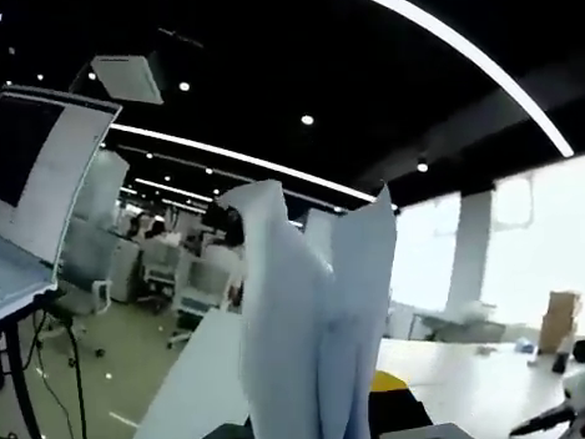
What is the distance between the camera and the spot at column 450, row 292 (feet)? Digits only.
9.7
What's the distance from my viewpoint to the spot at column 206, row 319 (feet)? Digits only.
2.8
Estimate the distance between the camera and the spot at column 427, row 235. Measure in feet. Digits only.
12.8
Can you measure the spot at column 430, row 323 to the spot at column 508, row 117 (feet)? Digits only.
8.5
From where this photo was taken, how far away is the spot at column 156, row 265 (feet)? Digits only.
10.3
